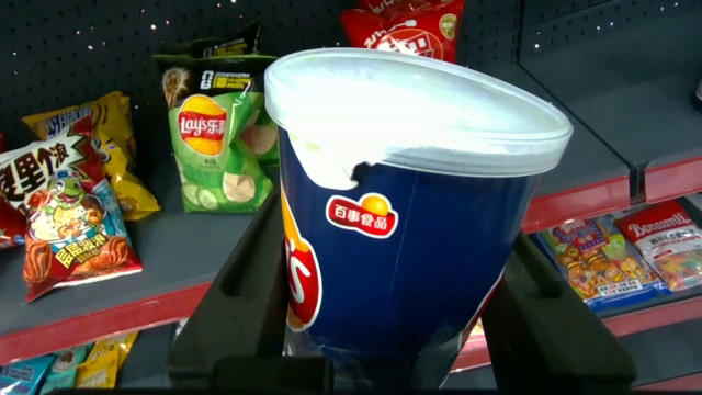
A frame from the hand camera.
Operator: What's the z-distance of pixel column 178, row 70 from the camera? (Unit: millimeters) No need to be exact.
Robot: Depth: 444 millimeters.
Operator: What's the z-distance of pixel column 166, row 338 from the camera? (Unit: millimeters) No need to be exact.
Robot: Depth: 852 millimeters.
Operator: What's the z-distance of pixel column 187, row 230 from the camera? (Unit: millimeters) No need to be exact.
Robot: Depth: 503 millimeters.
Operator: What's the z-distance of pixel column 76, row 76 from the camera? (Unit: millimeters) No need to be exact.
Robot: Depth: 540 millimeters.
Operator: What's the z-distance of pixel column 646, row 293 from the camera? (Unit: millimeters) No need to be exact.
Robot: Depth: 664 millimeters.
Operator: What's the z-distance of pixel column 683, row 290 from the camera? (Unit: millimeters) No need to be exact.
Robot: Depth: 667 millimeters.
Operator: Give me the range from the camera to pixel column 22, row 135. (Unit: millimeters) No need to be exact.
Robot: That's 595 millimeters.
